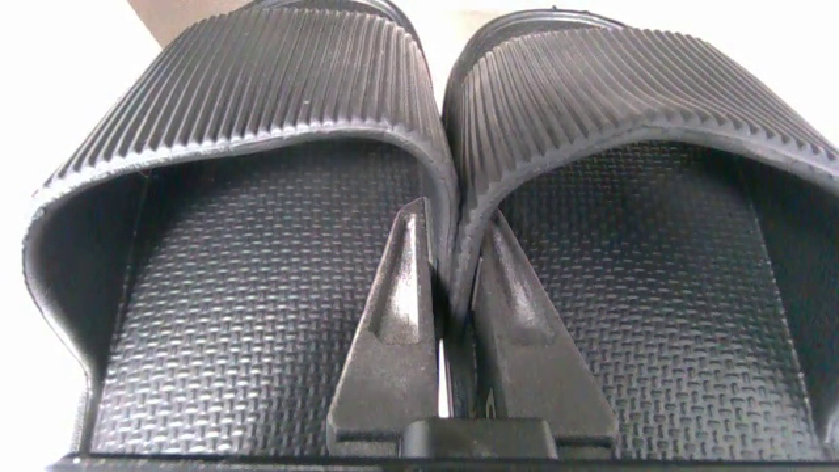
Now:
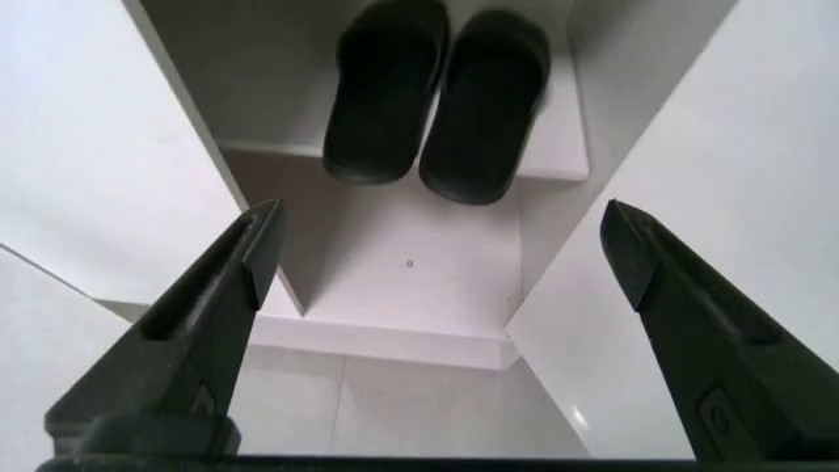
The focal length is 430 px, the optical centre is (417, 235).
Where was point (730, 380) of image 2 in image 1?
on the gripper
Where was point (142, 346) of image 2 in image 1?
on the gripper
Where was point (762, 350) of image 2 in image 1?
on the gripper
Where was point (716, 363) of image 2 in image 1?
on the gripper
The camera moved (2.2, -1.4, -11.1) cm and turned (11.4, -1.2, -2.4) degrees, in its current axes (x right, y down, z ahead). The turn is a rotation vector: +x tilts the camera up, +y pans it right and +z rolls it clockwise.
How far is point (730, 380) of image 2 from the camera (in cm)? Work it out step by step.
Same point in image 1: it moves with the camera, so can't triangulate
Estimated depth ≈ 7.7 cm
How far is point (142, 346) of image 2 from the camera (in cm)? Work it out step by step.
Same point in image 1: it moves with the camera, so can't triangulate
Estimated depth ≈ 7.2 cm
